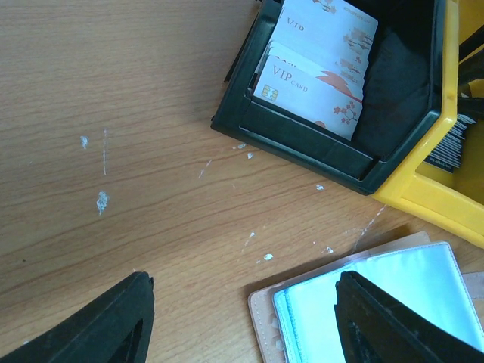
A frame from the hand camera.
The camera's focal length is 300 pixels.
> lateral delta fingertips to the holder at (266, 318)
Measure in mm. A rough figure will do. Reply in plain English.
Estimate: 14 mm right.
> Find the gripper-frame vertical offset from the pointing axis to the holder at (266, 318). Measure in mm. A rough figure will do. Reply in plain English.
I'd say 79 mm down.
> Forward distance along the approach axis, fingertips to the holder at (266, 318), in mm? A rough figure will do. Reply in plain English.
Still 57 mm.
